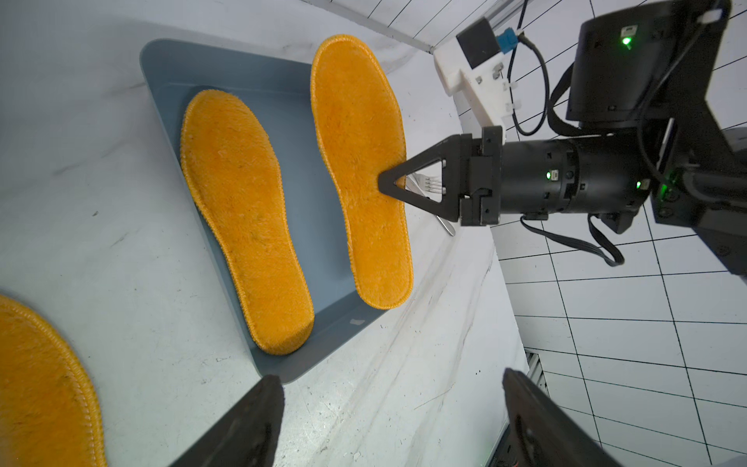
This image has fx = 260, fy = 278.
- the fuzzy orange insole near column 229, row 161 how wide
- 6.4 centimeters
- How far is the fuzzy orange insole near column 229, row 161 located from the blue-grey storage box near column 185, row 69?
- 7.9 centimeters
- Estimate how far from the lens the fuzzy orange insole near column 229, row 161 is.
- 22.7 centimeters
